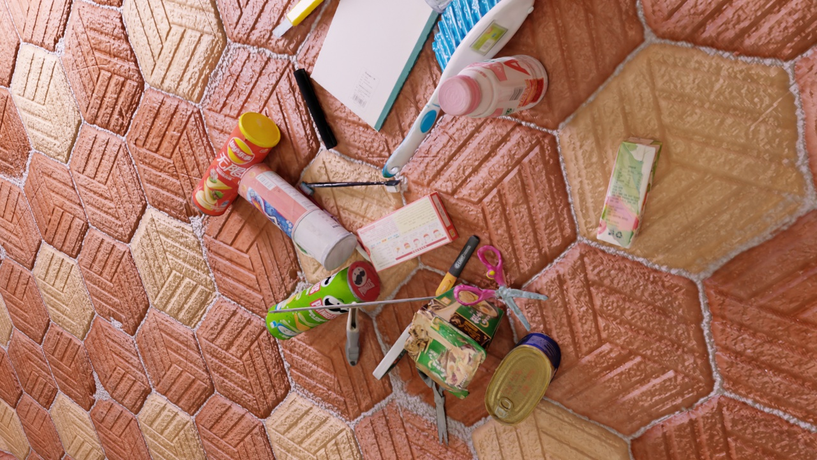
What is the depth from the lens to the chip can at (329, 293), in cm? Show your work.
Edge pixels: (266, 325), (378, 275)
Real size parallel to the image plane ≈ 21.1 cm
Apparent size = √((378 − 266)² + (325 − 275)²) = 123 px
Focal length ≈ 590 px
Distance = focal length × real size ÷ apparent size = 590 × 21.1 ÷ 123 = 101.2 cm
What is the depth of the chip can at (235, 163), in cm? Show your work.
Edge pixels: (266, 116), (205, 213)
Real size parallel to the image plane ≈ 20.1 cm
Apparent size = √((266 − 205)² + (213 − 116)²) = 115 px
Distance = focal length × real size ÷ apparent size = 590 × 20.1 ÷ 115 = 103.1 cm
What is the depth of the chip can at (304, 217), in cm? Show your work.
Edge pixels: (244, 172), (347, 259)
Real size parallel to the image plane ≈ 21.9 cm
Apparent size = √((347 − 244)² + (259 − 172)²) = 135 px
Distance = focal length × real size ÷ apparent size = 590 × 21.9 ÷ 135 = 95.7 cm
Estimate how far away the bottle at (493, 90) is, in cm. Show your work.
Edge pixels: (438, 100), (548, 77)
Real size parallel to the image plane ≈ 12.8 cm
Apparent size = √((548 − 438)² + (100 − 77)²) = 112 px
Distance = focal length × real size ÷ apparent size = 590 × 12.8 ÷ 112 = 67.4 cm
